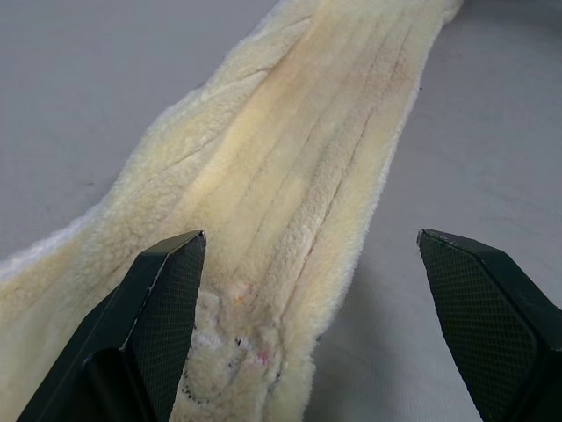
The offset in depth of point (490, 164) relative to point (218, 263) is 4.7 centimetres.
How much farther point (372, 322) is than point (500, 299) from the camera: 4.5 centimetres.
Depth-wise, of point (236, 192) and point (445, 60), the nearer is point (236, 192).
The picture puts point (32, 159) at a depth of 17.1 centimetres.
From point (445, 60) to point (218, 263) it is 19.3 centimetres.
The estimated distance from point (500, 299) to point (236, 192) is 9.2 centimetres.
